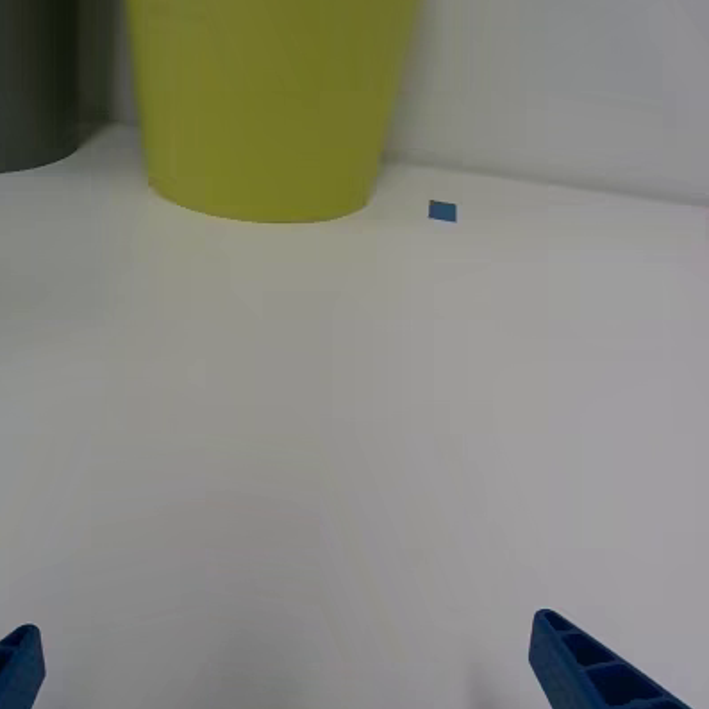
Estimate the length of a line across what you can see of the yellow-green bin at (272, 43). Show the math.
Physical size ≈ 16.1 cm
Edge pixels: (131, 41), (406, 41)
Size in pixels = 406 − 131 = 275 px
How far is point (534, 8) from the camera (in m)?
0.497
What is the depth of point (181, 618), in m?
0.197
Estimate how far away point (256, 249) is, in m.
0.411
